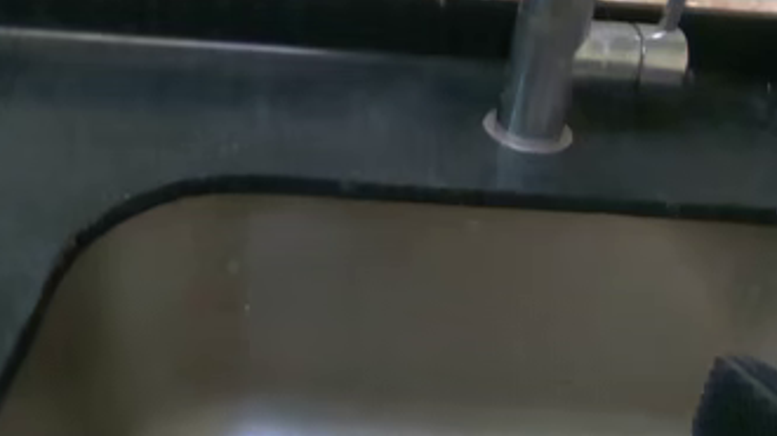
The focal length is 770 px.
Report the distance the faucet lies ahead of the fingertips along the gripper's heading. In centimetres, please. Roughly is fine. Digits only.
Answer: 30
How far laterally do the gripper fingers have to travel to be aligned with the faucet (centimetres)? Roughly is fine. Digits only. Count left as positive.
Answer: -16
